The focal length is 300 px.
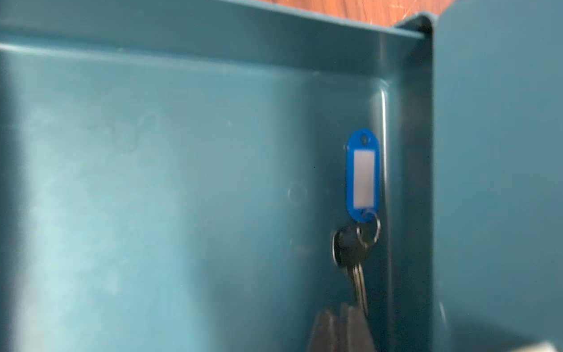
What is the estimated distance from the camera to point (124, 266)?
0.407 ft

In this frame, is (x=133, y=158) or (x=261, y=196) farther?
(x=261, y=196)

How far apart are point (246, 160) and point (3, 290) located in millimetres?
87

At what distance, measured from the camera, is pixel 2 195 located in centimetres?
10.6

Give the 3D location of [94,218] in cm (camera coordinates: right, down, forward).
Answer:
(-6.5, 1.3, 11.8)

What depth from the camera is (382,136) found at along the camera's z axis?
0.166 m

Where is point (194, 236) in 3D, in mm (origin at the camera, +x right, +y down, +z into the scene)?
(-35, 23, 135)

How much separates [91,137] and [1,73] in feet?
0.088

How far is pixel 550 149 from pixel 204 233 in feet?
0.409

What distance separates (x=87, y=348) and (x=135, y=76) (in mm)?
94

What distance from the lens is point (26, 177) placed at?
0.351 feet

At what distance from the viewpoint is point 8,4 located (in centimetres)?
8.0

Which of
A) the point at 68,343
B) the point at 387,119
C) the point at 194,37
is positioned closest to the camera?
the point at 194,37

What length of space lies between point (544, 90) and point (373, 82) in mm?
103

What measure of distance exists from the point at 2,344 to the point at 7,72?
8.1cm

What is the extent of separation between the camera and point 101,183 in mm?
116

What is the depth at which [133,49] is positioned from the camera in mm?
106

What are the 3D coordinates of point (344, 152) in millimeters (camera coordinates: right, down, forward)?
(35, -12, 160)

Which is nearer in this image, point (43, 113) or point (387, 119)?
point (43, 113)

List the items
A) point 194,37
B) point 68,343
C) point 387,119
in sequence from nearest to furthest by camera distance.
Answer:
point 194,37
point 68,343
point 387,119

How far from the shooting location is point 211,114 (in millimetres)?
124

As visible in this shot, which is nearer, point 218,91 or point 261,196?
point 218,91

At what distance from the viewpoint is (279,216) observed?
15.3cm
